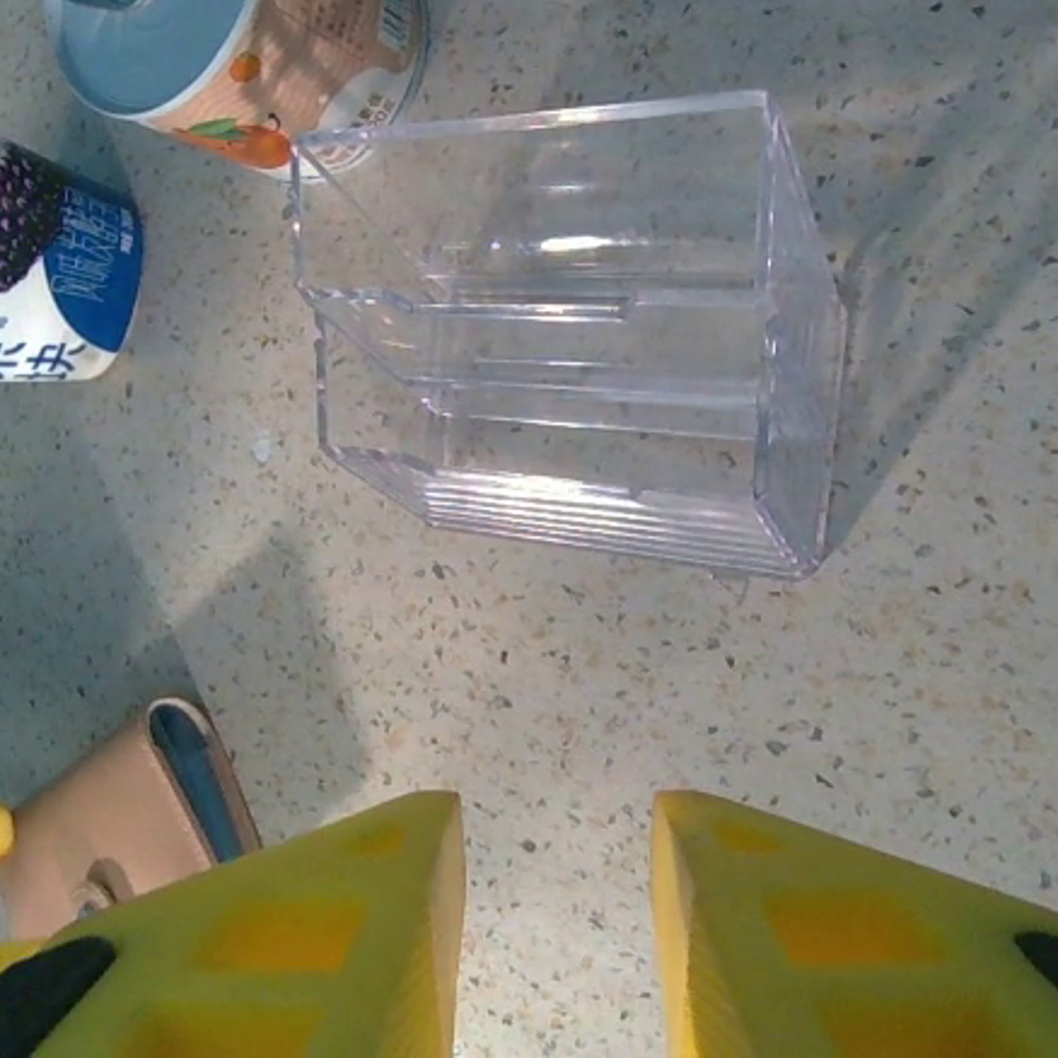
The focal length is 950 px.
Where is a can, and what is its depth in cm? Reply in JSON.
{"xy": [235, 25], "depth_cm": 20.8}
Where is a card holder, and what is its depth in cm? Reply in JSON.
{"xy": [148, 810], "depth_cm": 28.0}
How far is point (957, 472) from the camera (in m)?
0.194
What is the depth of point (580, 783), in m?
0.233
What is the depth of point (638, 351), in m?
0.227
